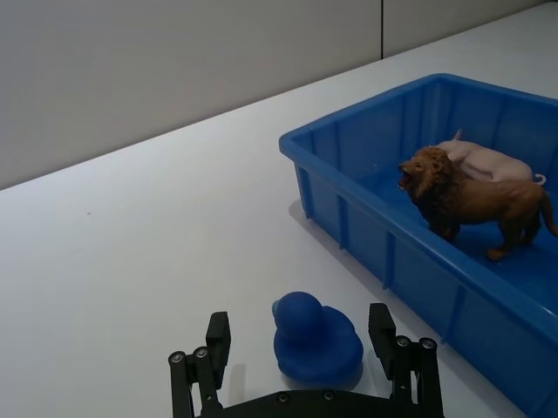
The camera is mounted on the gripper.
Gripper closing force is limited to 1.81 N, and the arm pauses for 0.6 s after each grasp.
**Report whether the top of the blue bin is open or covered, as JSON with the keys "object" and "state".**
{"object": "blue bin", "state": "open"}

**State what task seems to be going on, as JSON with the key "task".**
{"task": "picking up the blue toy duck, probably to put it in the blue bin with the other toy animals"}

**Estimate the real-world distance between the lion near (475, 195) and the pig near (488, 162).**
3.2 inches

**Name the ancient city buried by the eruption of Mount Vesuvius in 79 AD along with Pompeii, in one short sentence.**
Herculaneum was buried along with Pompeii by the eruption of Mount Vesuvius in 79 AD.

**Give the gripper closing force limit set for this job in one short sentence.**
The gripper closing force is limited to 1.81 N.

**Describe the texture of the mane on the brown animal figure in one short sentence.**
The mane has a sculpted, shaggy texture that looks like tufts of fur.

